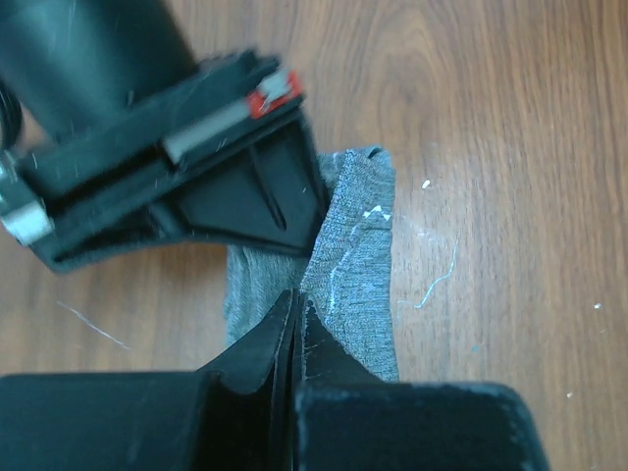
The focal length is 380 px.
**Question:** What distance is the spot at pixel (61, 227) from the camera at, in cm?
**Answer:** 11.1 centimeters

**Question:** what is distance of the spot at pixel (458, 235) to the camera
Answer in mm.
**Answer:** 209 millimeters

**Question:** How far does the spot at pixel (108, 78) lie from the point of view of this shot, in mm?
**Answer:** 107 millimeters

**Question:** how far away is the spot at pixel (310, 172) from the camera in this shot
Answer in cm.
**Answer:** 16.3 centimeters

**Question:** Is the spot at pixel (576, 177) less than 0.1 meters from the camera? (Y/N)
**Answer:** N

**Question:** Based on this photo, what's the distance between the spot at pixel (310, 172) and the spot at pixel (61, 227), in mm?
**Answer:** 92 millimeters

